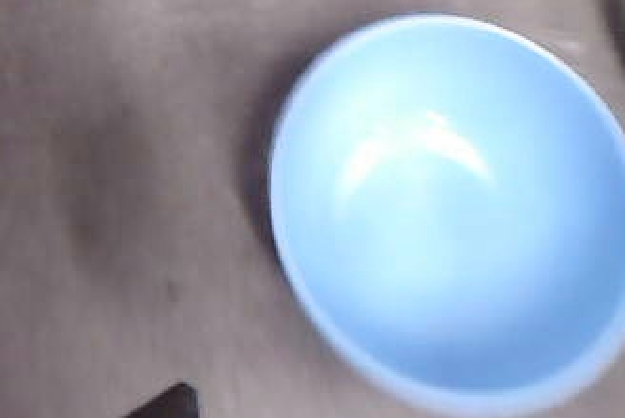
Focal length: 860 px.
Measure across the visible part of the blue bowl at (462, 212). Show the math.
Real span ≈ 13.8 cm
Opposite edges: (460, 18), (460, 415)
Span in the image = 415 - 18 = 397 px
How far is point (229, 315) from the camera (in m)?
0.307
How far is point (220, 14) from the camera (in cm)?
34.1
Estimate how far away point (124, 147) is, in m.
0.312
